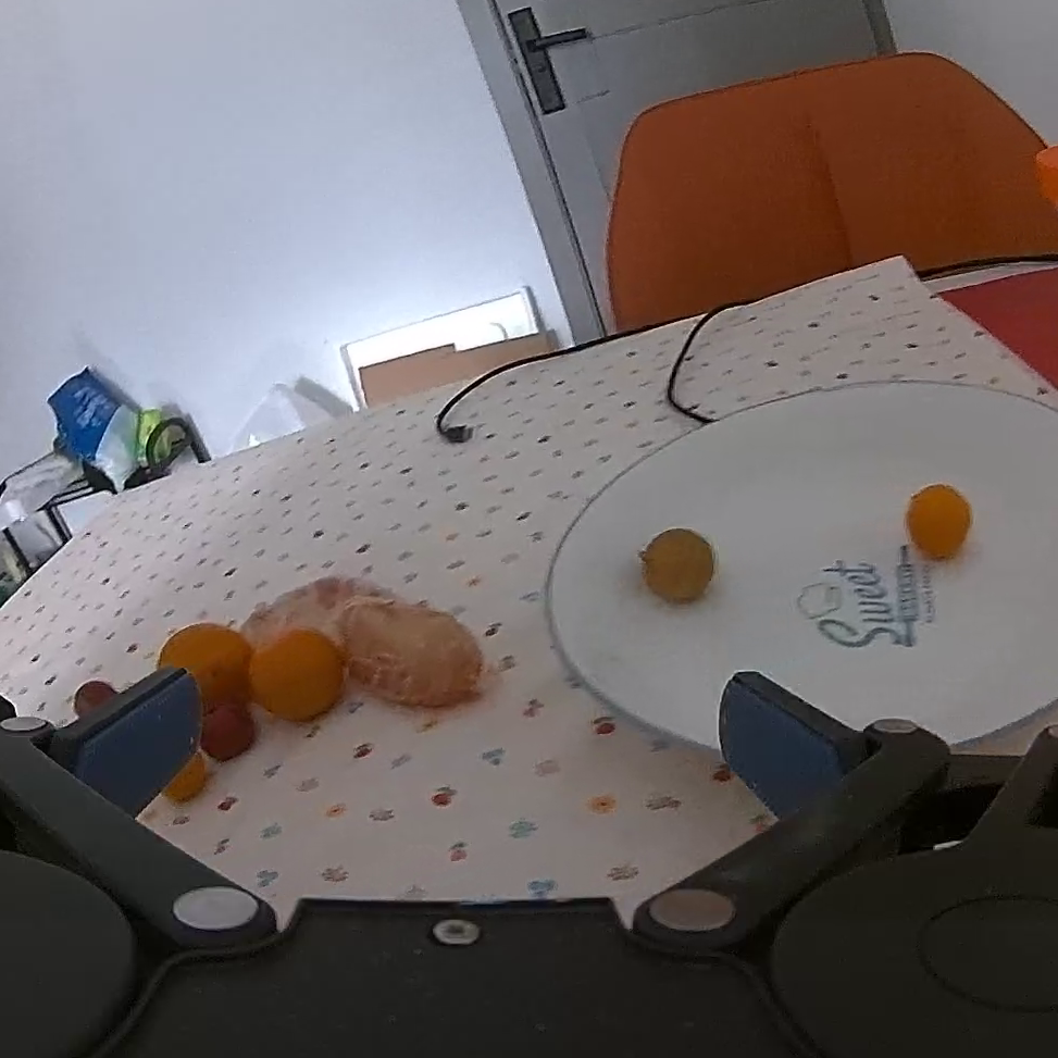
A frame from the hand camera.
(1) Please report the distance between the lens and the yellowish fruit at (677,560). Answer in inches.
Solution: Roughly 10.8in.
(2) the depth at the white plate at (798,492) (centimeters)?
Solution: Its depth is about 30.3cm.
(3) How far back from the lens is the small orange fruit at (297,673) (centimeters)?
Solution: That's 30.1cm.
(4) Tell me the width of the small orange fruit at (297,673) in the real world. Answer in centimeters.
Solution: 3.7cm wide.
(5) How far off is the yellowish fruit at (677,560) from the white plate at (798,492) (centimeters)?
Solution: 7.0cm or so.
